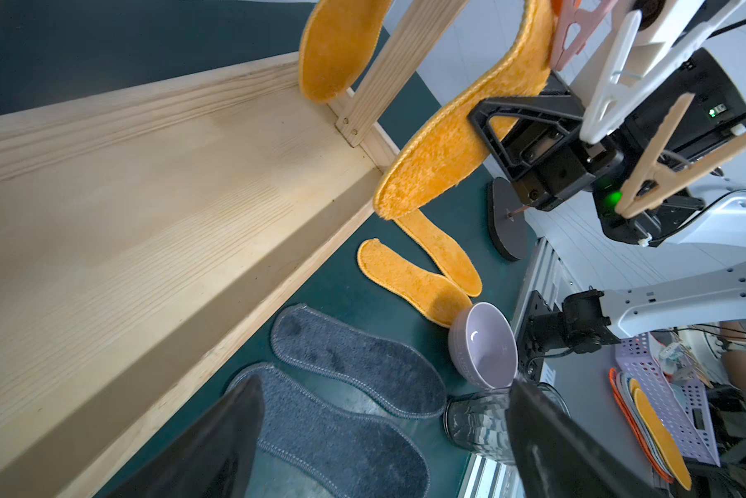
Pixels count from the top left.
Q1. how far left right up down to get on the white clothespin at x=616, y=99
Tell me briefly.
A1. I'd say 14.4 centimetres to the right and 8.3 centimetres up.

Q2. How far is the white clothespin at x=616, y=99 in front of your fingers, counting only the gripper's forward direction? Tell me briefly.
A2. Looks like 13.0 centimetres.

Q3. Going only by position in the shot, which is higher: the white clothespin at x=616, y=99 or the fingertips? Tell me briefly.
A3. In the shot, the white clothespin at x=616, y=99 appears higher than the fingertips.

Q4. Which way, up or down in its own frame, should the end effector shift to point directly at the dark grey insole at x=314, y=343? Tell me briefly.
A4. Shift down.

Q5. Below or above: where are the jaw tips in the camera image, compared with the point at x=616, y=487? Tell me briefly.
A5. In the camera image, the jaw tips are above the point at x=616, y=487.

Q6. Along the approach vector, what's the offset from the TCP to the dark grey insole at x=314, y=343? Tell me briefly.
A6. 17.1 centimetres from the fingertips.

